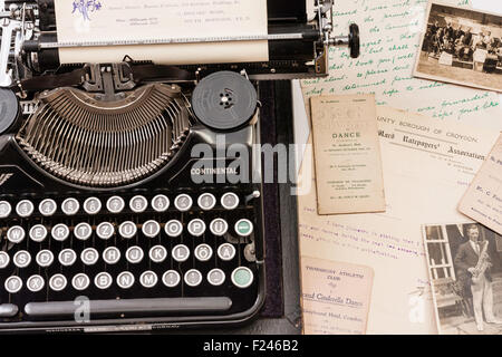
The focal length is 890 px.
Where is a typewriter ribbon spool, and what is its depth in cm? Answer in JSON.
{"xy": [224, 100], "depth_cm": 71.8}
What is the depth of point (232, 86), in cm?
71.9
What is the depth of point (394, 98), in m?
0.85
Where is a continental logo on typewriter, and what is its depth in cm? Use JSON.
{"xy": [214, 171], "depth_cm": 72.5}
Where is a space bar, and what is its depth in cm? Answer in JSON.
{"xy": [127, 306], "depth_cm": 73.9}
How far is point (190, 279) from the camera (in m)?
0.73
